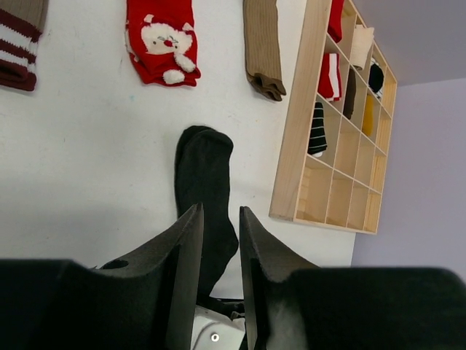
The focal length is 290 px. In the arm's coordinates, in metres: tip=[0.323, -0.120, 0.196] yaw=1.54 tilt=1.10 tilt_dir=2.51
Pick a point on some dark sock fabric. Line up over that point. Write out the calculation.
Dark sock fabric: at (204, 149)
Going straight down, the gripper lands at: (86, 186)
Error right in the picture ≈ 0.144 m
Error up in the picture ≈ 0.040 m
Picture right, in the arm's axes = (cos(yaw), sin(yaw)) = (cos(1.54), sin(1.54)) = (0.031, 1.000)
Picture up, in the arm's axes = (-sin(yaw), cos(yaw)) = (-1.000, 0.031)
Move = error right × picture right + error up × picture up = 0.144 × (0.031, 1.000) + 0.040 × (-1.000, 0.031) = (-0.036, 0.145) m
New position = tip + move = (0.323, -0.120) + (-0.036, 0.145) = (0.287, 0.025) m
Length of the move = √((-0.036)² + 0.145²) = 0.149 m
Lined up before moving (within 0.02 m)? 0.149 ≥ 0.02, so no
